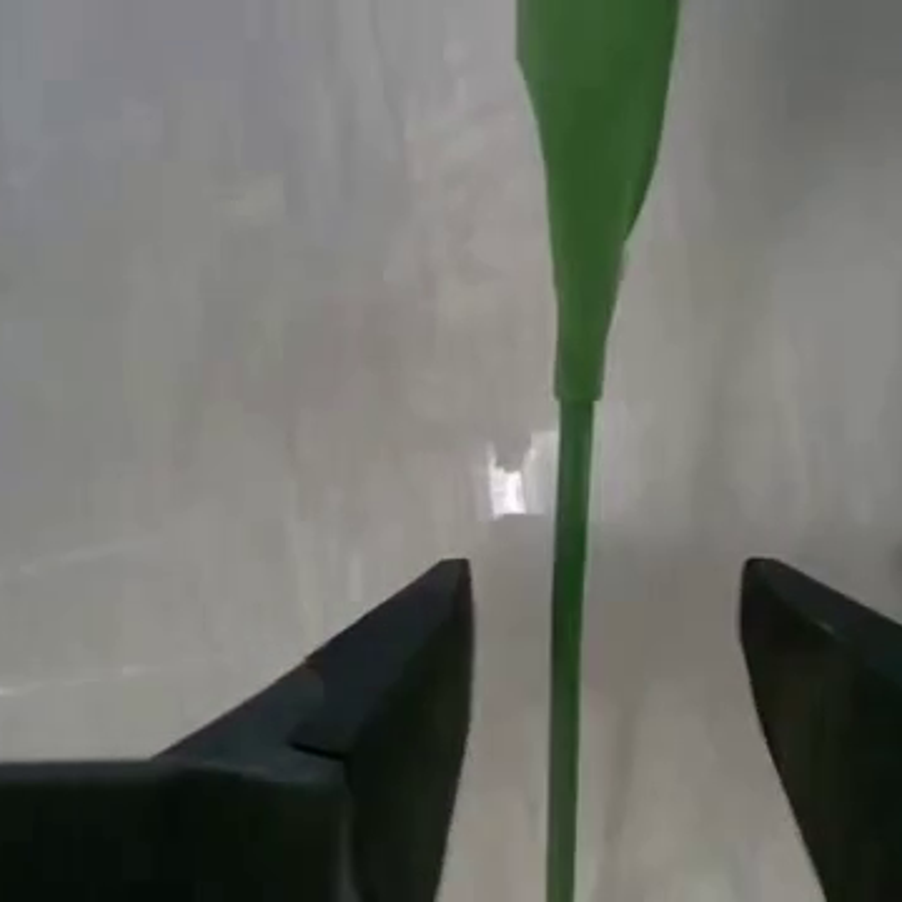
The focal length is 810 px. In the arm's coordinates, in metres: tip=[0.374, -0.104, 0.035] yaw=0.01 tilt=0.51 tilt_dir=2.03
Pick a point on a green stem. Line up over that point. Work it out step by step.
Green stem: at (577, 412)
Going straight down, the gripper lands at: (639, 586)
Gap right in the image ≈ -0.010 m
Gap up in the image ≈ 0.032 m
Image right, in the arm's axes = (cos(yaw), sin(yaw)) = (cos(0.01), sin(0.01)) = (1.000, 0.010)
Image up, in the arm's axes = (-sin(yaw), cos(yaw)) = (-0.010, 1.000)
Move = gap right × image right + gap up × image up = -0.010 × (1.000, 0.010) + 0.032 × (-0.010, 1.000) = (-0.010, 0.032) m
Goal = tip + move = (0.374, -0.104) + (-0.010, 0.032) = (0.364, -0.072) m
Length of the move = √((-0.010)² + 0.032²) = 0.034 m
Already lined up (within 0.02 m)? 0.034 ≥ 0.02, so no
